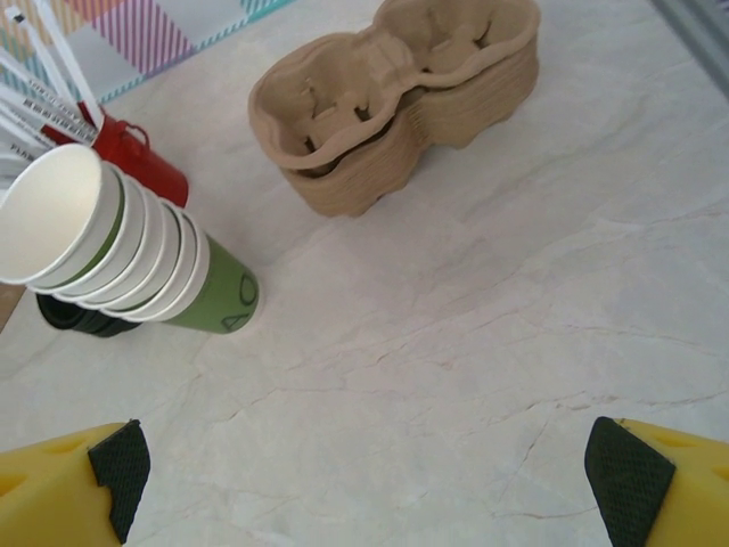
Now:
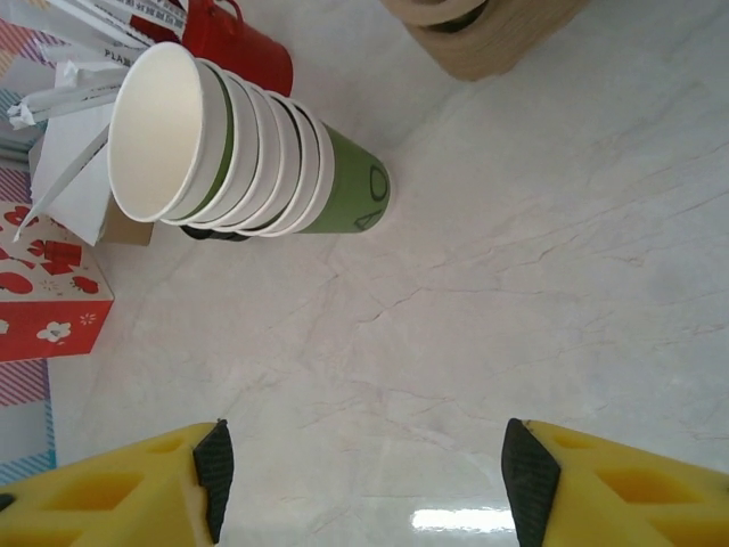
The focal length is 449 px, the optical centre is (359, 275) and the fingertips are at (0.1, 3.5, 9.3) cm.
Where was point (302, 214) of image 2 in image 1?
[173, 302]
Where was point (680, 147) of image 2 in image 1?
[474, 281]
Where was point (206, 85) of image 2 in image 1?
[106, 179]
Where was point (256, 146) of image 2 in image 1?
[140, 233]
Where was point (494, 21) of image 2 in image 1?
[343, 175]
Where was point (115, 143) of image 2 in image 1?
[0, 216]
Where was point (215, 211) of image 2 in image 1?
[88, 285]
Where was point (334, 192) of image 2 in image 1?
[206, 286]
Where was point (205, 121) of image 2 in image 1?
[99, 204]
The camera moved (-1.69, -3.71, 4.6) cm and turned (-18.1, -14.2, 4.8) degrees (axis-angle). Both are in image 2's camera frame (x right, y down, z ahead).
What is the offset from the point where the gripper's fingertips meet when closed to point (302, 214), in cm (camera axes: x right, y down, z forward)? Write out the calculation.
Same point in image 1: (173, 302)
Lens distortion: small
Corrected for the turn = (173, 302) rotated by (18.1, 14.2, -4.8) degrees = (288, 171)
Disparity in y = 171 - 214 = -43 px
Pixels from centre = 171 - 275 = -104 px
Depth = (focal length × move down - pixels from centre × move ahead) / disparity = (449 × (-3.71) - (-104) × 4.6) / (-43) = (-1665.79 - (-478.4)) / (-43) = -1187.39 / (-43) = 27.6 cm
Right of the camera = (x - centre x) × depth / focal length = (302 - 359) × 27.6 / 449 = -3.5 cm
Down from the camera = (y - centre y) × depth / focal length = (214 - 275) × 27.6 / 449 = -3.7 cm
From the fingertips = (right, down, depth) - fingertips = (-3.5, -3.7, 27.6) - (0.1, 3.5, 9.3) = (-3.6, -7.2, 18.3) cm
Between the fingers? no
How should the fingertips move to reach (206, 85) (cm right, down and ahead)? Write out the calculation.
Same point in image 1: (106, 179)
Lens distortion: small
Corrected for the turn = (106, 179) rotated by (18.1, 14.2, -4.8) degrees = (205, 52)
Disparity in y = 52 - 85 = -33 px
Pixels from centre = 52 - 275 = -223 px
Depth = (focal length × move down - pixels from centre × move ahead) / disparity = (449 × (-3.71) - (-223) × 4.6) / (-33) = (-1665.79 - (-1025.8)) / (-33) = -639.99 / (-33) = 19.4 cm
Right of the camera = (x - centre x) × depth / focal length = (206 - 359) × 19.4 / 449 = -6.6 cm
Down from the camera = (y - centre y) × depth / focal length = (85 - 275) × 19.4 / 449 = -8.2 cm
From the fingertips = (right, down, depth) - fingertips = (-6.6, -8.2, 19.4) - (0.1, 3.5, 9.3) = (-6.7, -11.7, 10.1) cm
Between the fingers? no
